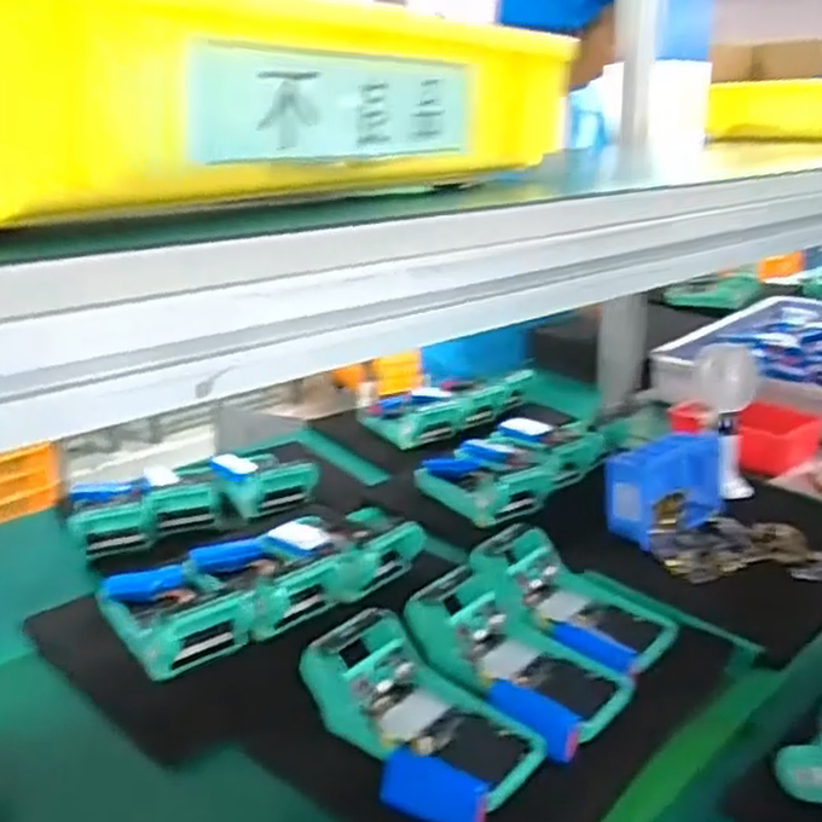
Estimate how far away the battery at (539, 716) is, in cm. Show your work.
Edge pixels: (493, 681), (574, 755)
True size ≈ 8.0 cm
Size in the image = sqrt((574 - 493)^2 + (755 - 681)^2) = 110 px
Focal length ≈ 850 px
Depth = focal length * true size / size in the image = 850 * 8.0 / 110 = 61.8 cm
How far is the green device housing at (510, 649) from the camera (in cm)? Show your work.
Edge pixels: (417, 592), (607, 727)
True size ≈ 18.4 cm
Size in the image = sqrt((607 - 417)^2 + (727 - 592)^2) = 233 px
Depth = focal length * true size / size in the image = 850 * 18.4 / 233 = 67.1 cm
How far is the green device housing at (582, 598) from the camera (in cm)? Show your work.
Edge pixels: (485, 540), (659, 659)
True size ≈ 18.6 cm
Size in the image = sqrt((659 - 485)^2 + (659 - 540)^2) = 211 px
Depth = focal length * true size / size in the image = 850 * 18.6 / 211 = 74.9 cm
